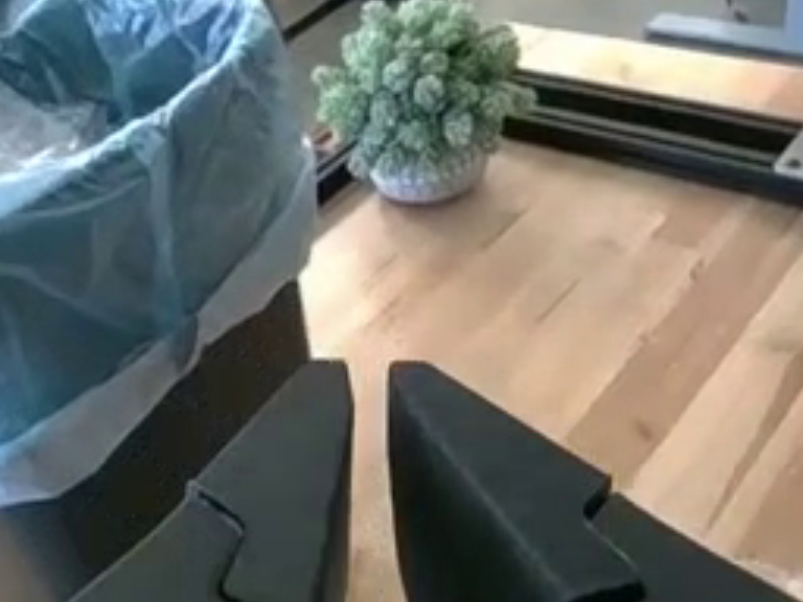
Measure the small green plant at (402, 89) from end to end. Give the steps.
True size ≈ 13.5 cm
Edges: (321, 107), (515, 65)
Size in pixels = sqrt((515 - 321)^2 + (107 - 65)^2) = 198 px
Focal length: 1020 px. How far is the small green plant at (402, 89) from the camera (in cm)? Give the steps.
Depth = focal length * true size / size in pixels = 1020 * 13.5 / 198 = 69.5 cm
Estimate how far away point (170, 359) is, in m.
0.342
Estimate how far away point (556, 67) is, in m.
0.848
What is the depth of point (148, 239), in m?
0.322
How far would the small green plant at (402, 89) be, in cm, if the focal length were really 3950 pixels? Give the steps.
Depth = focal length * true size / size in pixels = 3950 * 13.5 / 198 = 269.3 cm
